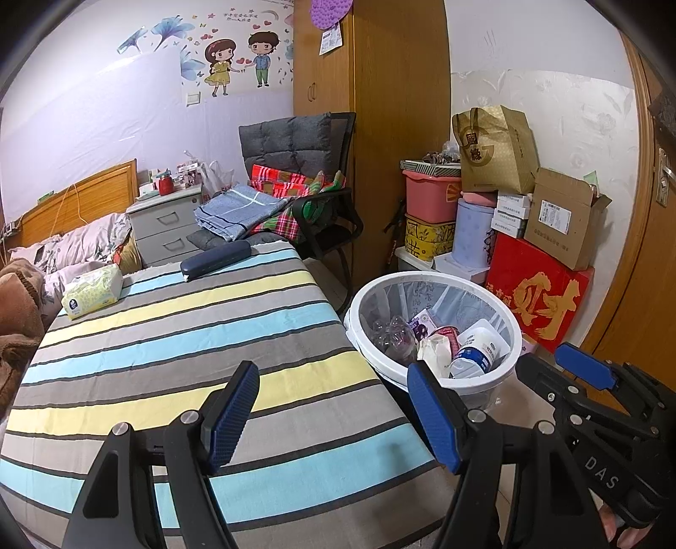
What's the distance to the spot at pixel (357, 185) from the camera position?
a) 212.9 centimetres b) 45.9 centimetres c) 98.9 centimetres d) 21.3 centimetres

c

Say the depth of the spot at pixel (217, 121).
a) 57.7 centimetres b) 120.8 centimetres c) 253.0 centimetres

b

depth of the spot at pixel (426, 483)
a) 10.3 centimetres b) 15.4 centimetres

b

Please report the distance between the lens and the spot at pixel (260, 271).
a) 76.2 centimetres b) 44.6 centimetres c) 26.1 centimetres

b

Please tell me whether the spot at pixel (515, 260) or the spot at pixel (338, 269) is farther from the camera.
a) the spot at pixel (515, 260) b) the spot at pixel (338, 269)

b

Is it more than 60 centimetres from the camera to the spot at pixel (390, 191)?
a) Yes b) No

a

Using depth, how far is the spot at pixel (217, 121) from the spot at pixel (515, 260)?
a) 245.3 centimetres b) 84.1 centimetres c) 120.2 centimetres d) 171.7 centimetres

d

